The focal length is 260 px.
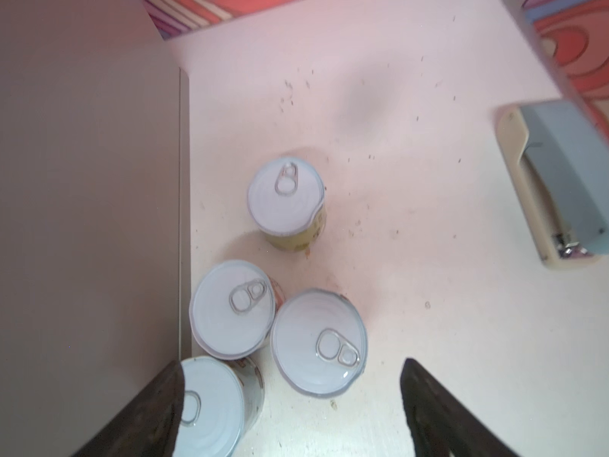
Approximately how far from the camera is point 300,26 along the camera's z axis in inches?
15.34

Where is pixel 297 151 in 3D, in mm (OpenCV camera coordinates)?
(-11, -91, 324)

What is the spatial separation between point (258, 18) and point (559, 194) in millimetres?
448

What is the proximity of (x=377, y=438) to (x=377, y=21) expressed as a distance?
0.475 meters

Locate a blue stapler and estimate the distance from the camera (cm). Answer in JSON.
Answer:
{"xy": [578, 178], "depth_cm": 22.2}

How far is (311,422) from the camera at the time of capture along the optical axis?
0.236 metres

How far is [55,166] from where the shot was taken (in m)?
0.151

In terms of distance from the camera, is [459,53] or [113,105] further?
[459,53]

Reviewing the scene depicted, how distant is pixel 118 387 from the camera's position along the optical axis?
0.578 feet

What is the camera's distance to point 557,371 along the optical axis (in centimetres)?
23.3

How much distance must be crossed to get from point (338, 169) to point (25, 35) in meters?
0.270

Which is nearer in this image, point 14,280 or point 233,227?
point 14,280

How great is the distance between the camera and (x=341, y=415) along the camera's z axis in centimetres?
23.6

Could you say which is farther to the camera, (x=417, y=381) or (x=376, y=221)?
(x=376, y=221)

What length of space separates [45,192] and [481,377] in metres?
0.353

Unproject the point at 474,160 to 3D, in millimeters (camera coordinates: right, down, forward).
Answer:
(187, -70, 297)

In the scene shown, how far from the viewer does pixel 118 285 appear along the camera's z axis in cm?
19.0

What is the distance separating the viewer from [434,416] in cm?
7.6
